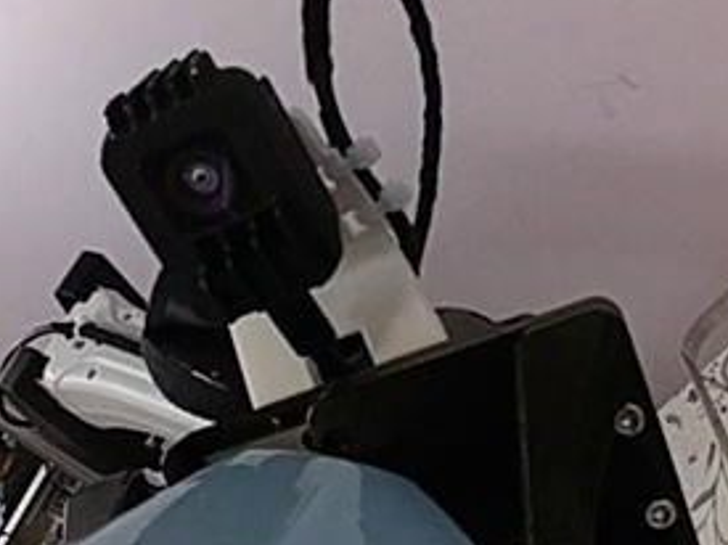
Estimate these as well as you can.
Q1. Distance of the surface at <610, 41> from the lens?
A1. 65.7 centimeters

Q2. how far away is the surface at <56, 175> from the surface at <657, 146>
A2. 49.9 centimeters

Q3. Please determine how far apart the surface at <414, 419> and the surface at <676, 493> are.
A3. 5.7 centimeters

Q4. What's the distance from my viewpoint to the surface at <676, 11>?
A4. 64.0 centimeters

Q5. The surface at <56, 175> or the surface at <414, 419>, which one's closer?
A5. the surface at <414, 419>

